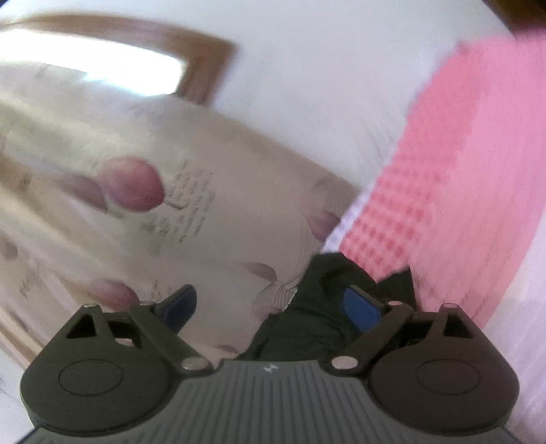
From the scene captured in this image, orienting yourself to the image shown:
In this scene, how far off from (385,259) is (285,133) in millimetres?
262

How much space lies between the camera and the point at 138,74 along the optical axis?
0.358 m

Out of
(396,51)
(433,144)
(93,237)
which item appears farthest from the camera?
(93,237)

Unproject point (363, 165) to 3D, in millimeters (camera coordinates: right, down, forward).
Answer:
(165, -116, 435)

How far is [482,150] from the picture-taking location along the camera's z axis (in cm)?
18.9

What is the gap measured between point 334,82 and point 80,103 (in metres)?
0.484

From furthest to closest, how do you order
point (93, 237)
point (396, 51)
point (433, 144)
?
1. point (93, 237)
2. point (396, 51)
3. point (433, 144)

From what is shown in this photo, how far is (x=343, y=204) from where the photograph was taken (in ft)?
1.504

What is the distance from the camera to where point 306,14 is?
319 mm

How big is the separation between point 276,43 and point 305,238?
1.179ft

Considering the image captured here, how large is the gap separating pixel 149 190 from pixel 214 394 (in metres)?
0.423

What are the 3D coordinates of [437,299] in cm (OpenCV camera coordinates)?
(15.1, 6.5, 19.2)

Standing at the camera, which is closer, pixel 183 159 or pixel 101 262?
pixel 183 159

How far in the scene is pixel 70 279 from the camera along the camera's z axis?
1.492 feet

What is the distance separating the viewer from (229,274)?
1.726 feet

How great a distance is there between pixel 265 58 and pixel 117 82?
0.284 m

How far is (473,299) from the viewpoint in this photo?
153 mm

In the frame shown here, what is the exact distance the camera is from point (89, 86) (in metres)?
0.343

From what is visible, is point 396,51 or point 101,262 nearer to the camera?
point 396,51

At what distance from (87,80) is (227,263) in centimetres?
49.0

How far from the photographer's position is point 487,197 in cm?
17.2

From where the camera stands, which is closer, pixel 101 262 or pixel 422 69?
pixel 422 69

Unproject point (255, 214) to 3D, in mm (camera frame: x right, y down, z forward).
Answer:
(-32, -26, 447)
